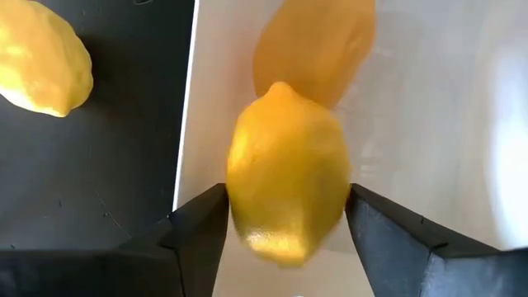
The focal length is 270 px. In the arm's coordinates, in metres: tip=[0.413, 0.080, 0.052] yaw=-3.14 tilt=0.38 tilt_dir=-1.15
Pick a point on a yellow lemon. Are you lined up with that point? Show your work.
Yellow lemon: at (287, 186)
Spot straight below the gripper: (290, 197)
Error right in the picture ≈ 0.000 m
Error up in the picture ≈ 0.008 m
Picture right, in the arm's axes = (cos(yaw), sin(yaw)) = (cos(-3.14), sin(-3.14)) = (-1.000, -0.002)
Picture up, in the arm's axes = (-sin(yaw), cos(yaw)) = (0.002, -1.000)
Move = error right * picture right + error up * picture up = 0.000 * (-1.000, -0.002) + 0.008 * (0.002, -1.000) = (0.000, -0.008) m
Goal = tip + move = (0.413, 0.080) + (0.000, -0.008) = (0.413, 0.072) m
Distance to move = sqrt(0.000^2 + (-0.008)^2) = 0.008 m
Lined up (within 0.02 m)? 0.008 < 0.02, so yes
